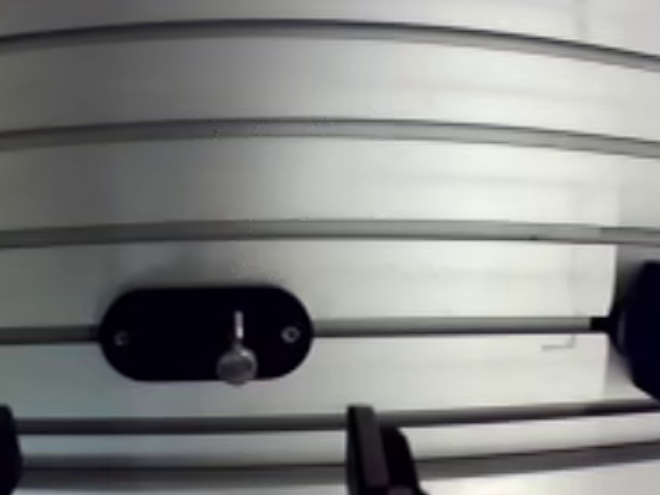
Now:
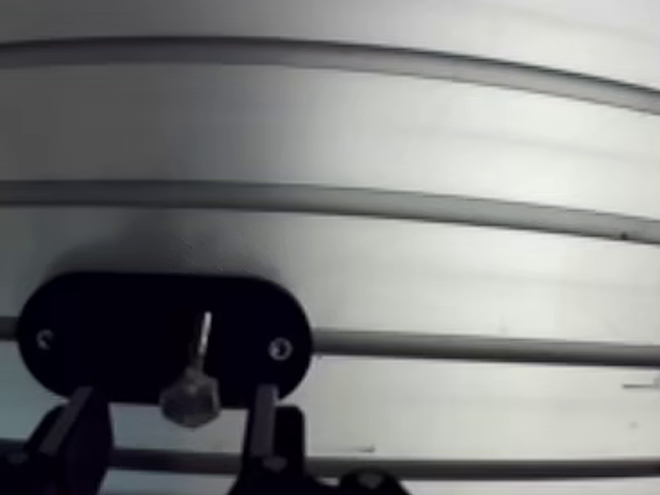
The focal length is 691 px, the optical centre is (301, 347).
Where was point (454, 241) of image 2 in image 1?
[408, 251]
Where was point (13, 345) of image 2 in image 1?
[95, 345]
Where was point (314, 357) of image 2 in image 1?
[315, 340]
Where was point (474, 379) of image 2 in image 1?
[430, 349]
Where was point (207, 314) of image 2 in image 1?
[238, 312]
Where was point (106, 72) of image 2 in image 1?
[156, 146]
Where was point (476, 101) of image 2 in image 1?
[416, 151]
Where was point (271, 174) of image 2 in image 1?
[274, 213]
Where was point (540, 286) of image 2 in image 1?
[472, 278]
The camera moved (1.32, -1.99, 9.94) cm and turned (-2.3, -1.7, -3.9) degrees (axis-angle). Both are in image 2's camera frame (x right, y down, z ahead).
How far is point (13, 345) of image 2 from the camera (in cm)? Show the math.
In image 1: (95, 345)
Lens distortion: too large to triangulate
Estimated depth ≈ 23.9 cm
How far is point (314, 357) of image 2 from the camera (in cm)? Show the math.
In image 1: (315, 340)
Lens distortion: small
Without the rotation = (315, 340) rotated by (2.3, 1.7, 3.9) degrees = (337, 314)
Disparity in y = 314 - 357 = -43 px
Pixels from centre = 314 - 347 = -33 px
Depth = (focal length · move down - pixels from centre · move ahead) / disparity = (691 · (-1.99) - (-33) · 9.94) / (-43) = (-1375.09 - (-328.02)) / (-43) = -1047.07 / (-43) = 24.4 cm
